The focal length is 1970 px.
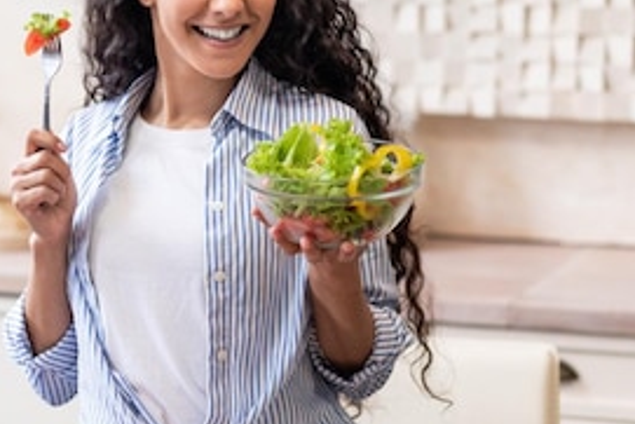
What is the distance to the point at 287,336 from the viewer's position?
89.7 inches

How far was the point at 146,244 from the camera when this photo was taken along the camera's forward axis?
2.30 m

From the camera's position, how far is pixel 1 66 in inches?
175

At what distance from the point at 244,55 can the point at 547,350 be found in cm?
60

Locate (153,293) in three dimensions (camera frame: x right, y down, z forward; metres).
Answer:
(-0.19, 0.10, 2.30)

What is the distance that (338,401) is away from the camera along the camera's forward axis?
91.9 inches

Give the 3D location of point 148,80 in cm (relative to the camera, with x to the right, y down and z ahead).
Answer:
(-21, -16, 243)

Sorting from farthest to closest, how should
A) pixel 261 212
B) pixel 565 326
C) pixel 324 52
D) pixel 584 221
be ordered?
pixel 584 221
pixel 565 326
pixel 324 52
pixel 261 212

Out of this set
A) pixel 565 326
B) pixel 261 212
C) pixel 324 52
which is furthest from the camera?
pixel 565 326

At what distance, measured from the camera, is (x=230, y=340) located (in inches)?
89.3

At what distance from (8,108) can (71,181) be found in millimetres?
2208

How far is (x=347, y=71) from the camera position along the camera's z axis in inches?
95.5

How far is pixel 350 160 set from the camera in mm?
2005

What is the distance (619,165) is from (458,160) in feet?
1.11

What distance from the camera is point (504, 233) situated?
13.6ft

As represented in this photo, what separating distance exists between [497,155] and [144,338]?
6.29 feet

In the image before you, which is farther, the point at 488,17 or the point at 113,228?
the point at 488,17

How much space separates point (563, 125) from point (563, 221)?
20cm

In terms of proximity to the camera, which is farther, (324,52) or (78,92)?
(78,92)

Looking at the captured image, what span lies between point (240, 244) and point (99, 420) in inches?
10.7

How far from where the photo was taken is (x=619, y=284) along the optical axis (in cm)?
362

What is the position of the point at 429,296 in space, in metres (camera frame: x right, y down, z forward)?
(0.18, 0.13, 3.11)

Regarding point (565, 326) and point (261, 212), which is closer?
point (261, 212)
